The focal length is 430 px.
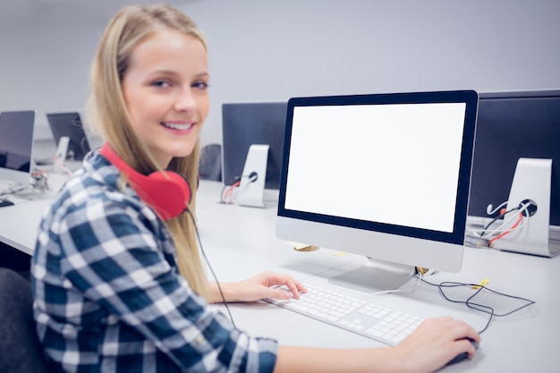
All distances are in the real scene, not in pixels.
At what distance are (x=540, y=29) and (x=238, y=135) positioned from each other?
1.84 meters

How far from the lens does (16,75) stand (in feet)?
13.0

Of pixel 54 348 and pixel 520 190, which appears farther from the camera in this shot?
pixel 520 190

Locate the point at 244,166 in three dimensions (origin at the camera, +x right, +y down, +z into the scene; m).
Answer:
(-0.16, -0.09, 1.92)

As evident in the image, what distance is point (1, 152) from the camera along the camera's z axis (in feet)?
7.43

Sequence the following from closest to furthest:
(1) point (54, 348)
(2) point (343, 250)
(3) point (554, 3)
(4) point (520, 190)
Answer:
(1) point (54, 348) → (2) point (343, 250) → (4) point (520, 190) → (3) point (554, 3)

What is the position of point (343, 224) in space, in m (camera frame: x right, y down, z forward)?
(0.15, 0.09, 1.05)

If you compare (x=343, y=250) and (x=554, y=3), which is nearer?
(x=343, y=250)

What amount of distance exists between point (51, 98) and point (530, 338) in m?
4.48

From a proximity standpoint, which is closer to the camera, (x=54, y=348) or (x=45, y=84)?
(x=54, y=348)

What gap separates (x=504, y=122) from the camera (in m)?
1.27

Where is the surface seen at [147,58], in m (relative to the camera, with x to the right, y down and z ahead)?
(-0.22, -0.21, 0.70)

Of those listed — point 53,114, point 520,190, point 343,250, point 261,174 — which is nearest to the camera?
point 343,250

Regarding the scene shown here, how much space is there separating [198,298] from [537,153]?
3.60ft

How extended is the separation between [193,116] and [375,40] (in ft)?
8.26

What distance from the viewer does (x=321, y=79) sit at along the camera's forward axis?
129 inches

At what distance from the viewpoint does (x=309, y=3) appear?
3250 millimetres

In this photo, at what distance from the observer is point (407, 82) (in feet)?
9.48

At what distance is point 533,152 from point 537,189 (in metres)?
0.11

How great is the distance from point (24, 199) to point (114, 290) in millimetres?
1928

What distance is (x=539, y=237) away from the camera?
4.08ft

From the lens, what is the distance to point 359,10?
9.93 feet

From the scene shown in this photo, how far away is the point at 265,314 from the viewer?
893 mm
